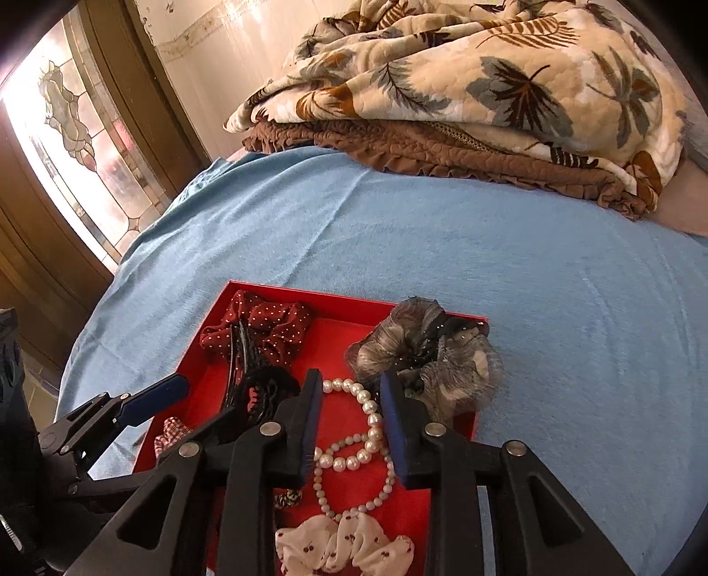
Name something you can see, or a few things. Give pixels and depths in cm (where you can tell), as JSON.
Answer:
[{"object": "stained-glass window", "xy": [80, 133]}, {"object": "red tray", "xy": [310, 294], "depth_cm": 22.0}, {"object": "pearl necklace", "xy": [372, 421]}, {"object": "grey scrunchie", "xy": [443, 376], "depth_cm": 13.2}, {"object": "white cherry scrunchie", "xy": [341, 545]}]

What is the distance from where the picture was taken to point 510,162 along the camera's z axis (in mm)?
287

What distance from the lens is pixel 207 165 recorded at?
885mm

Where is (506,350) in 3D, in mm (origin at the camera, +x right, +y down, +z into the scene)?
(125, 35, 187)

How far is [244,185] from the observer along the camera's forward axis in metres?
0.444

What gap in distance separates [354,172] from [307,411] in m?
0.386

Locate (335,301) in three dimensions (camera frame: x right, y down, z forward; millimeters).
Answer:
(-11, -3, 216)

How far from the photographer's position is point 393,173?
1.242 ft

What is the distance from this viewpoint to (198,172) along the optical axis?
2.838 ft

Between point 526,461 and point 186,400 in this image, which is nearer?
point 526,461

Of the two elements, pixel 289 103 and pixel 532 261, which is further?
pixel 289 103

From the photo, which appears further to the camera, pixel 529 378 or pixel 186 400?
pixel 186 400

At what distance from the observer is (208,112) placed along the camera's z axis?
749mm

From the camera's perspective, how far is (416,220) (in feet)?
0.980

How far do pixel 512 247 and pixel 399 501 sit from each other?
257 mm

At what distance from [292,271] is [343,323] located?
0.318 feet

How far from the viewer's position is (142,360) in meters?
0.262

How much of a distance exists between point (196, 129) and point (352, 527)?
1.190m
